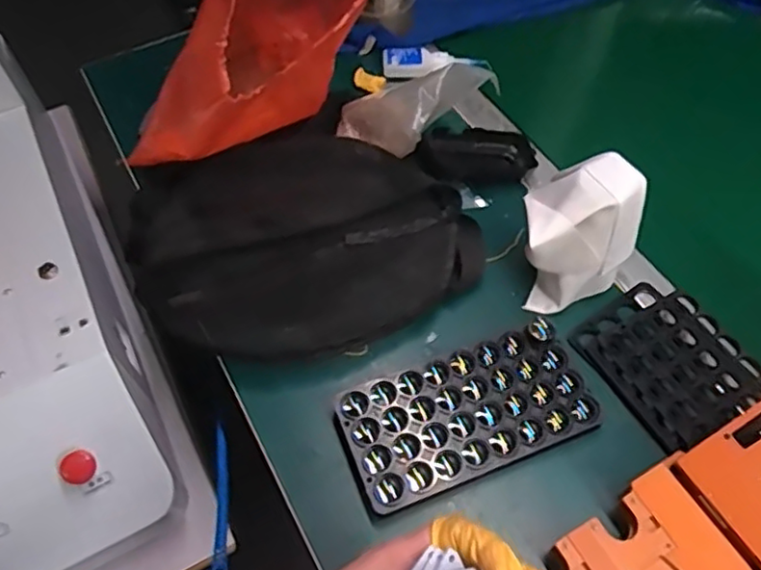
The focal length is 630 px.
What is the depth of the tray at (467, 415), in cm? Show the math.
Opposite edges: (351, 463), (575, 370)
Physical span ≈ 19.3 cm
Span in the image = √((575 - 351)² + (463 - 370)²) = 243 px
Depth = focal length × physical span / span in the image = 630 × 19.3 / 243 = 50.0 cm
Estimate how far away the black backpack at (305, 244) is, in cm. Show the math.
Opposite edges: (143, 301), (453, 187)
Physical span ≈ 31.0 cm
Span in the image = √((453 - 143)² + (301 - 187)²) = 330 px
Depth = focal length × physical span / span in the image = 630 × 31.0 / 330 = 59.2 cm
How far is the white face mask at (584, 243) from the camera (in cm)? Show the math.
Opposite edges: (616, 152), (524, 308)
Physical span ≈ 15.5 cm
Span in the image = √((616 - 524)² + (308 - 152)²) = 181 px
Depth = focal length × physical span / span in the image = 630 × 15.5 / 181 = 54.0 cm
